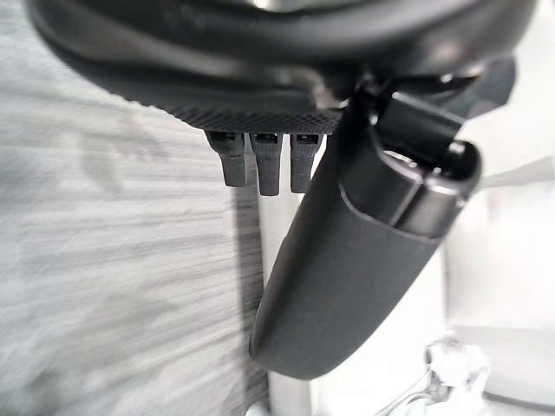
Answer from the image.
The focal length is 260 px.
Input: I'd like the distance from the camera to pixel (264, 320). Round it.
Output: 7cm.
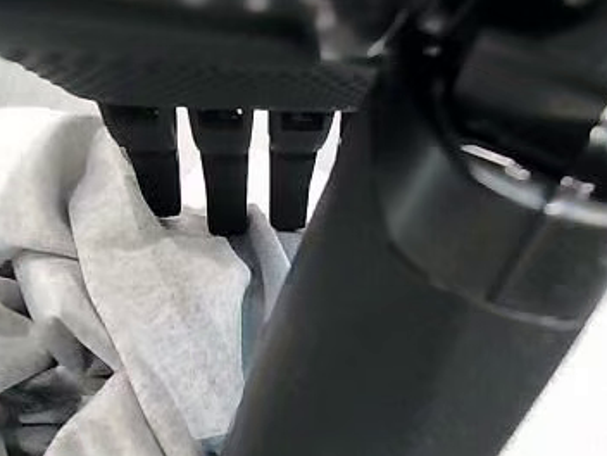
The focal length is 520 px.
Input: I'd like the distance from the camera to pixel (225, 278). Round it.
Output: 11cm.
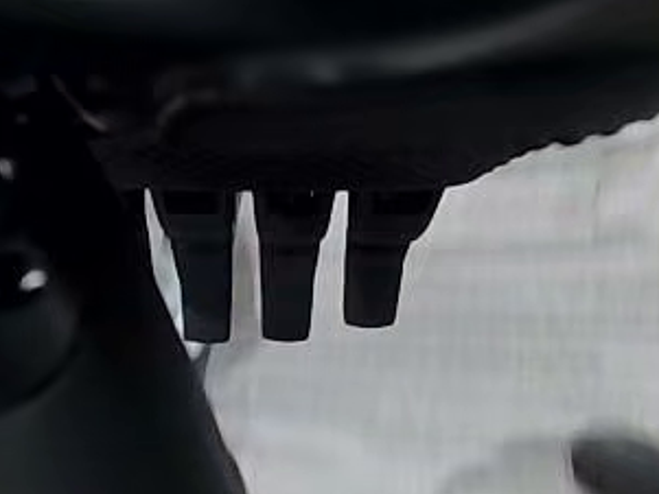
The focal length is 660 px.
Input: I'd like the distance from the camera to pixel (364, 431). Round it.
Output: 69cm.
